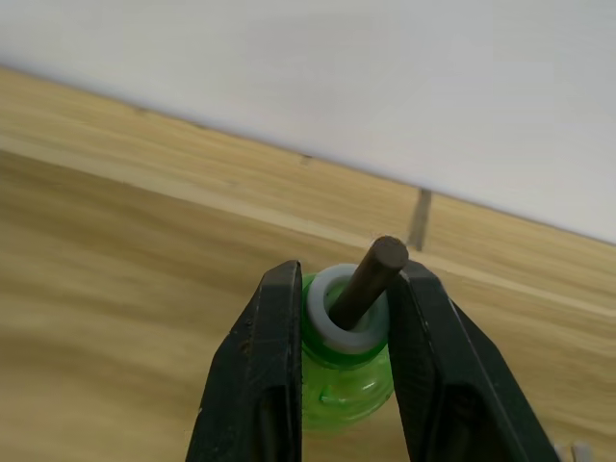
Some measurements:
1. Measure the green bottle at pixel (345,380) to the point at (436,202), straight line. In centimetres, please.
They're about 14.1 cm apart.
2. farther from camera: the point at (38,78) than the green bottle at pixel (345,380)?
Yes
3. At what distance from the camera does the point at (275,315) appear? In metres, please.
About 0.070 m from the camera.
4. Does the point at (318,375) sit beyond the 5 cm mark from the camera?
Yes
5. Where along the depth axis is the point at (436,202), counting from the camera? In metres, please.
The point at (436,202) sits about 0.207 m away.
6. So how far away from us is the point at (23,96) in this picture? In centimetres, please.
The point at (23,96) sits about 18.7 cm away.
